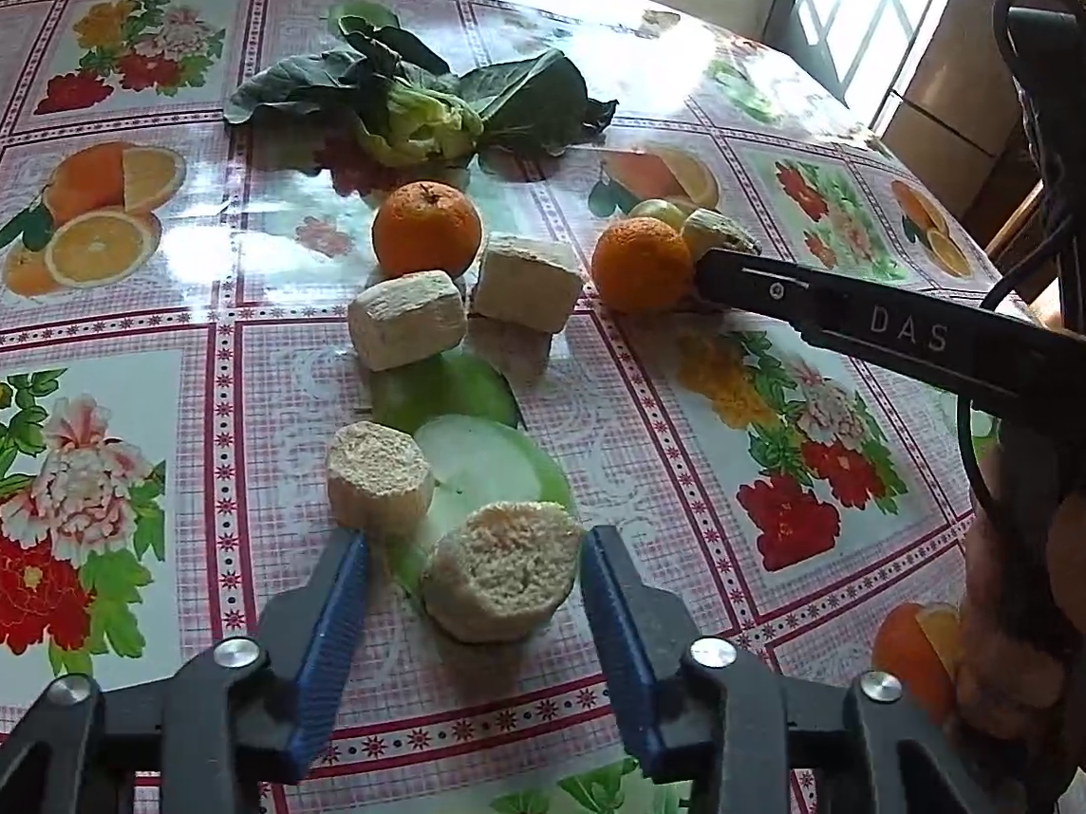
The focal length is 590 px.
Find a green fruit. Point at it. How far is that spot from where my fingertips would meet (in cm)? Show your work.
Where the fingertips would meet: at (471, 543), depth ≈ 13.1 cm
Green fruit: at (452, 382), depth ≈ 16.6 cm
Ahead = object depth - fingertip depth = 16.6 - 13.1 = 3.5 cm
Right of the fingertips ≈ -0.5 cm
Down from the fingertips ≈ -3.7 cm
Total distance = sqrt(ahead^2 + right^2 + down^2) = sqrt(3.5^2 + (-0.5)^2 + (-3.7)^2) = 5.1 cm
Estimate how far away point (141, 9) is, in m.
0.232
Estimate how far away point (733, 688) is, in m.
0.065
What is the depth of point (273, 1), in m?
0.260
